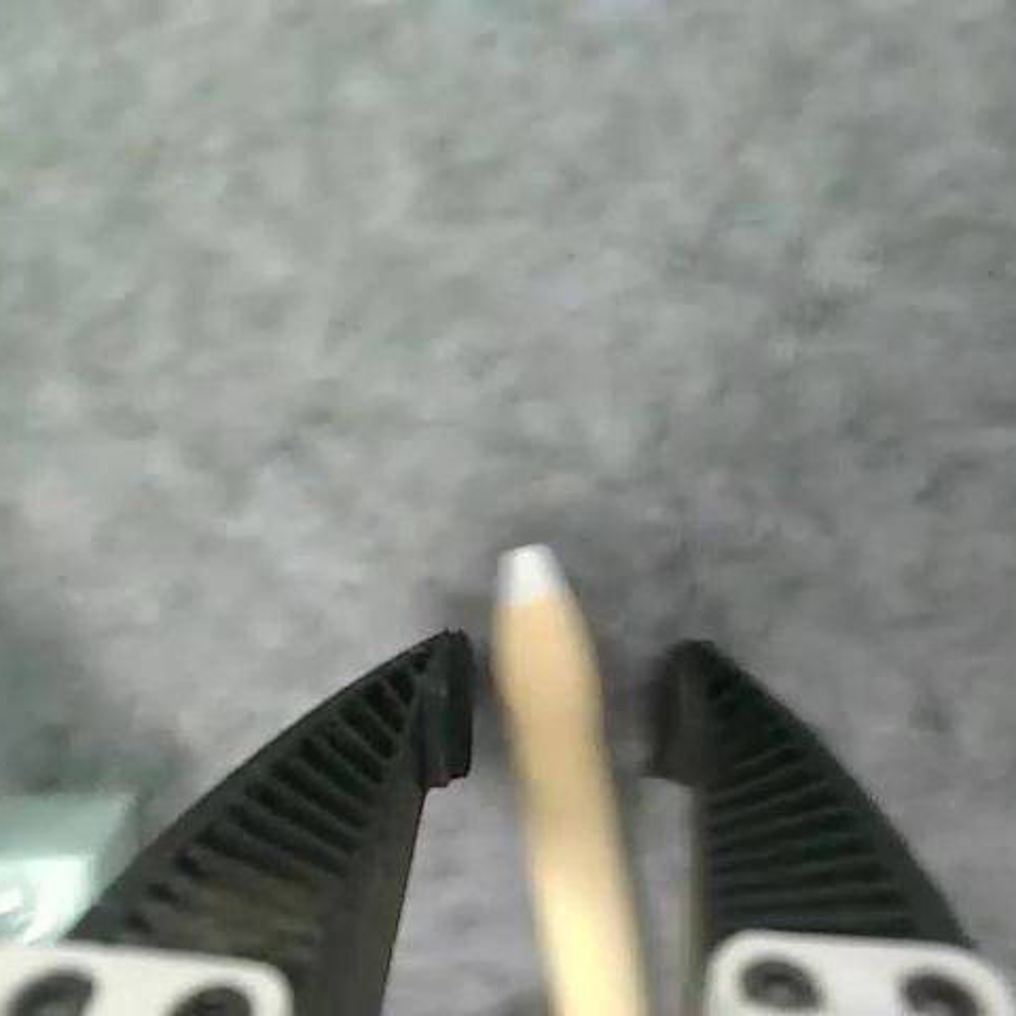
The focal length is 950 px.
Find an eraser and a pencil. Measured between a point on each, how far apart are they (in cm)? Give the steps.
Eraser: pixel (47, 868), depth ~ 10.4 cm
Pencil: pixel (564, 828), depth ~ 12.0 cm
Difference in the image plane ~ 5.6 cm
Depth difference = 12.0 - 10.4 = 1.6 cm
Total distance = sqrt(difference in the image plane**2 + depth difference**2) = sqrt(5.6**2 + 1.6**2) = 5.8 cm
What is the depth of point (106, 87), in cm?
11.0
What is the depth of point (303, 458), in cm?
11.8
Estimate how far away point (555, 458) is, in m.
0.12
